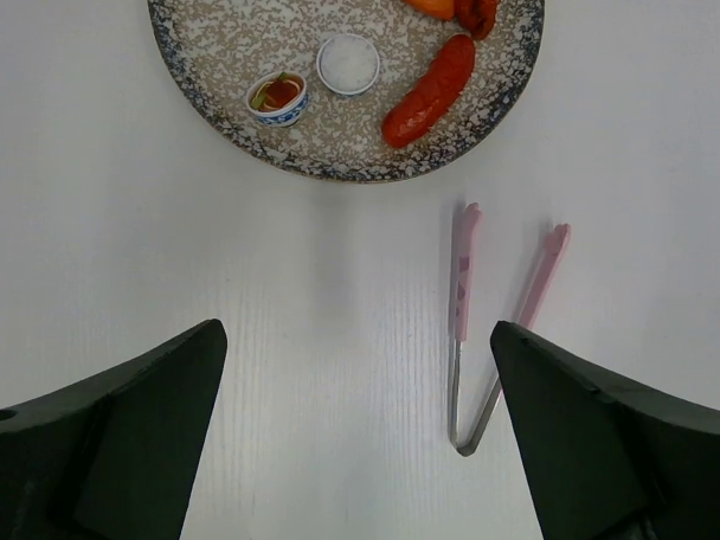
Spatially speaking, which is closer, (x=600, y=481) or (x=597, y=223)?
(x=600, y=481)

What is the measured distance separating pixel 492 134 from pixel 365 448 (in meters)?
0.25

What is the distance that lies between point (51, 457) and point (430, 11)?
340 mm

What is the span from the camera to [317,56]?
0.31m

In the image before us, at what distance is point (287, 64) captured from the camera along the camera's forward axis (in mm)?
327

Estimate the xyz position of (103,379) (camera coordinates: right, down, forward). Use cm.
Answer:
(-5.4, 2.3, 9.7)

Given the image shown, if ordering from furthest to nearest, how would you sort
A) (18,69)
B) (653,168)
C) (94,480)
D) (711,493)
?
1. (653,168)
2. (18,69)
3. (94,480)
4. (711,493)

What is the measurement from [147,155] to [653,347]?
0.40 m

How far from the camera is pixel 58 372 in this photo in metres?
0.32

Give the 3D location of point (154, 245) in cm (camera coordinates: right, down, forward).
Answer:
(-14.4, -1.7, 32.6)

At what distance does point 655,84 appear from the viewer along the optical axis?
0.35 metres

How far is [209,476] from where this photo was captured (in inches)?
12.81

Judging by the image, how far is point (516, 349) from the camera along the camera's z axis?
0.13 metres

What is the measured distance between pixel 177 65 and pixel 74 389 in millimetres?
277

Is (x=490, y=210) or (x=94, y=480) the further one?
(x=490, y=210)

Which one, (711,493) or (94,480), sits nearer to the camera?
(711,493)

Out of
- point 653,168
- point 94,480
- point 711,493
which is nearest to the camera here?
point 711,493

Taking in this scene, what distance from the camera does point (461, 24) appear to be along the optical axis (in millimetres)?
328

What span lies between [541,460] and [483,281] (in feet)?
0.78

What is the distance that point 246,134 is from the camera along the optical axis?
31.5cm

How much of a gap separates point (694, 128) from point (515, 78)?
6.12 inches

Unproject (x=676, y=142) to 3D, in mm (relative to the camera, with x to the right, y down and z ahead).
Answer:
(247, -99, 354)

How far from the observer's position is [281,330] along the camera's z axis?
0.33m
